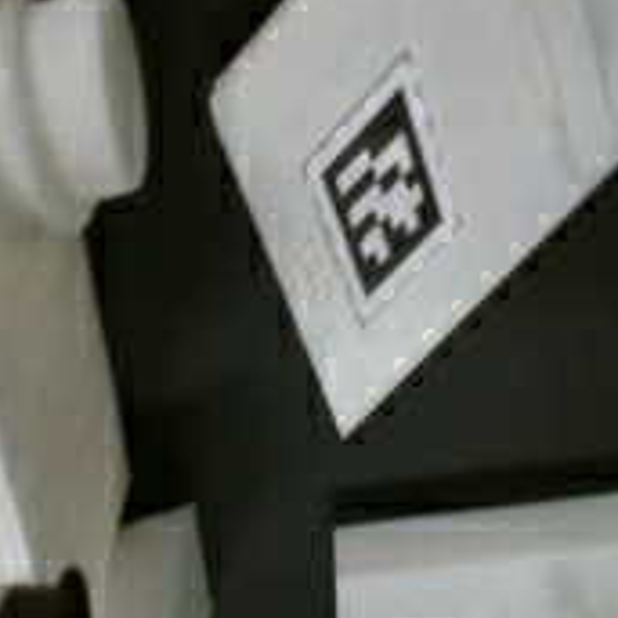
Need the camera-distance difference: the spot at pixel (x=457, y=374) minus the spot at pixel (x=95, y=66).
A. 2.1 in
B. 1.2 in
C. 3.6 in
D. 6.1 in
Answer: A. 2.1 in
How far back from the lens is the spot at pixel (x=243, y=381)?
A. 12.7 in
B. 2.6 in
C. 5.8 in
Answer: C. 5.8 in
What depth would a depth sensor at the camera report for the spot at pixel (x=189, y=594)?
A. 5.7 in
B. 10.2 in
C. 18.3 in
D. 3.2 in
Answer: A. 5.7 in
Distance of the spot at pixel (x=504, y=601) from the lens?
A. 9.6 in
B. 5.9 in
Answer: B. 5.9 in
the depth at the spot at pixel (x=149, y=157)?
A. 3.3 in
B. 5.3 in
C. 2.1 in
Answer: B. 5.3 in
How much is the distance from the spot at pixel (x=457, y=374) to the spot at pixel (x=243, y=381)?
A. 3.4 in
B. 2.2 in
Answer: B. 2.2 in
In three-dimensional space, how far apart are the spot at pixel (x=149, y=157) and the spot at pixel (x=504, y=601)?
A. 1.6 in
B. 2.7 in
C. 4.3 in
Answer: C. 4.3 in
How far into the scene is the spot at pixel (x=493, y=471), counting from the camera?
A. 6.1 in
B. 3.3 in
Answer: A. 6.1 in
